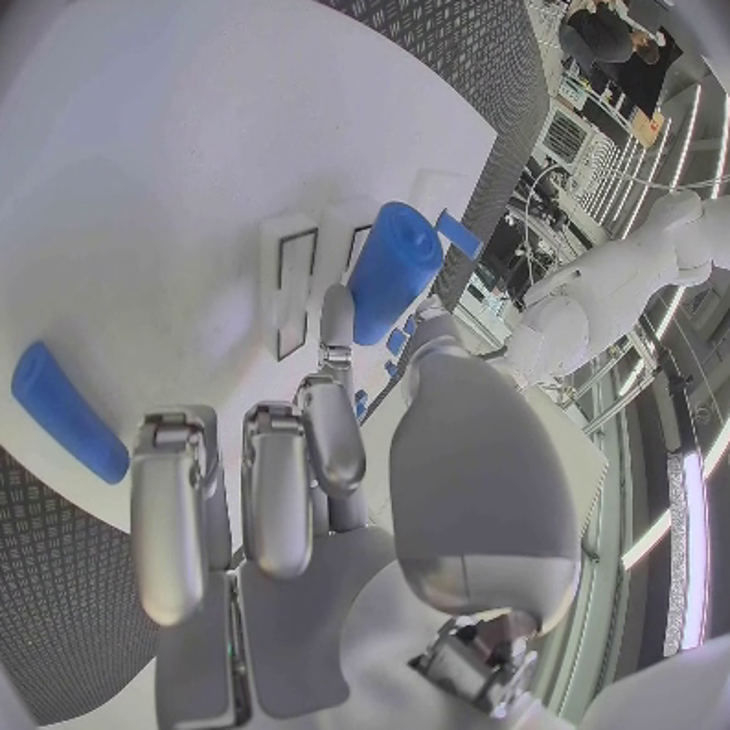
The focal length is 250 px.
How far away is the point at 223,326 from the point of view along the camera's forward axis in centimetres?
9.6

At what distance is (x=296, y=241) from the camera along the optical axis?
8.9cm

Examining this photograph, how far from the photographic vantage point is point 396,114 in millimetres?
103

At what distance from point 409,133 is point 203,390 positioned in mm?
153

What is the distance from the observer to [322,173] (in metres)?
0.094

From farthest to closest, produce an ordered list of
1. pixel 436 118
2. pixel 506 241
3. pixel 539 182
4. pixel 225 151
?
pixel 506 241 > pixel 539 182 > pixel 436 118 > pixel 225 151

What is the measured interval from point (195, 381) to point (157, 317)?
0.035 metres

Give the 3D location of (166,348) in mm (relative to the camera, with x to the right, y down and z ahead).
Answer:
(-74, -6, 77)

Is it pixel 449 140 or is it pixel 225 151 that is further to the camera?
pixel 449 140

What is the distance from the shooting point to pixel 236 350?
10.9cm

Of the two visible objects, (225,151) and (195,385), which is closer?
(225,151)

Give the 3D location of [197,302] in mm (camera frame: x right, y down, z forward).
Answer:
(-62, -19, 80)

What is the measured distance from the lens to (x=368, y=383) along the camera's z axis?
361 millimetres

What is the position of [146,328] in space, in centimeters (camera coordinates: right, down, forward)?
(-7.4, -1.1, 6.6)

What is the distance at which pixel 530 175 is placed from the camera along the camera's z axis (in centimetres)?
51.3

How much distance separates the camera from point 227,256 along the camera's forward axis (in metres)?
0.081

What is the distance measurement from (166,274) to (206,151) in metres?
0.033

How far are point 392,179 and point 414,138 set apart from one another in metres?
0.025

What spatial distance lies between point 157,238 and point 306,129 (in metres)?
0.059

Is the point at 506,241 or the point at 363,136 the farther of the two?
the point at 506,241

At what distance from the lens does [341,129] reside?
3.42 inches

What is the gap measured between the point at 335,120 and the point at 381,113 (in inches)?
1.13

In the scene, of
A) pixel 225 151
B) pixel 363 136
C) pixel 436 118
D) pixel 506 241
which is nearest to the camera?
pixel 225 151
